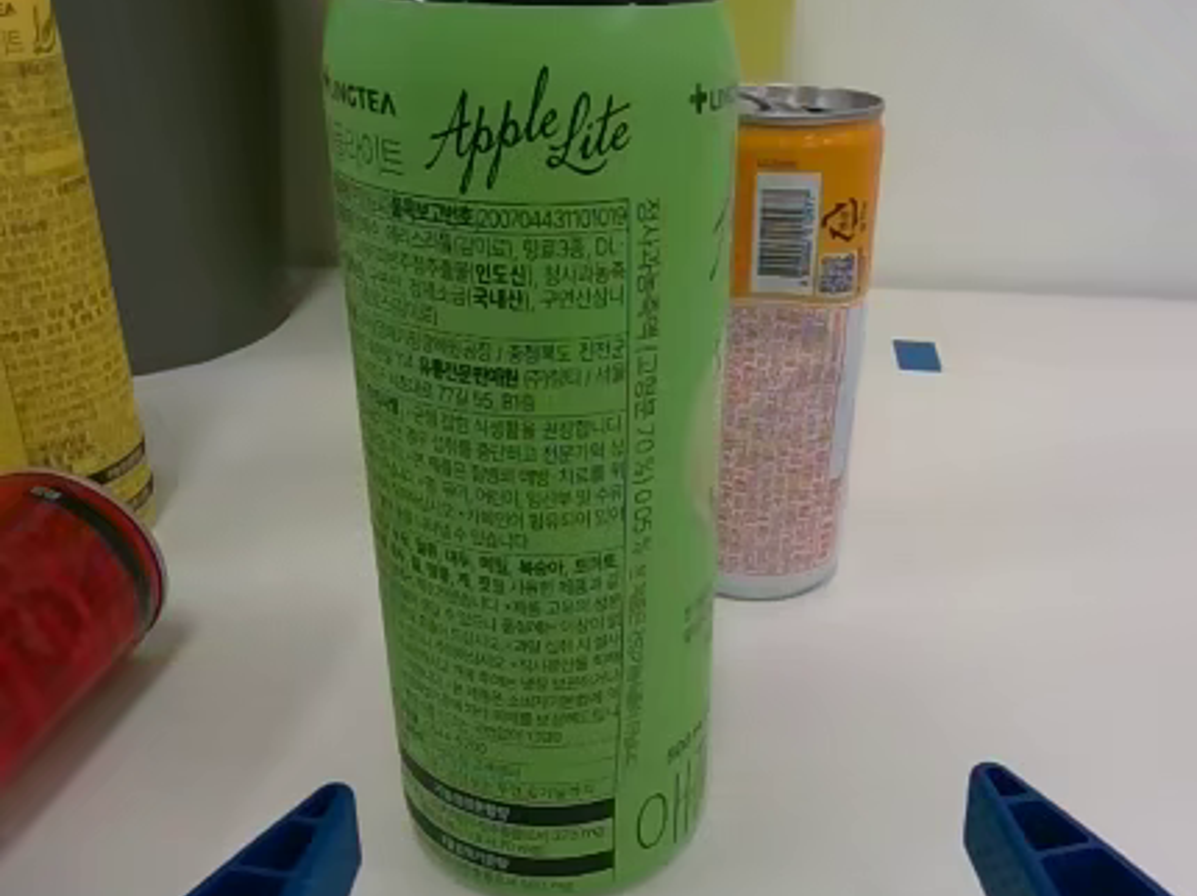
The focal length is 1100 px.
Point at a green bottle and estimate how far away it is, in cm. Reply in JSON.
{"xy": [530, 112], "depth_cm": 14.1}
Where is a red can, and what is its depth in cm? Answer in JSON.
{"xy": [76, 582], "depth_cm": 23.9}
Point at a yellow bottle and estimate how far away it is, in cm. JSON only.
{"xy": [62, 349], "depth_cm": 29.0}
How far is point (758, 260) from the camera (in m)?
0.263
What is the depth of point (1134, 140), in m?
0.543
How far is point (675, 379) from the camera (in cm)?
16.8
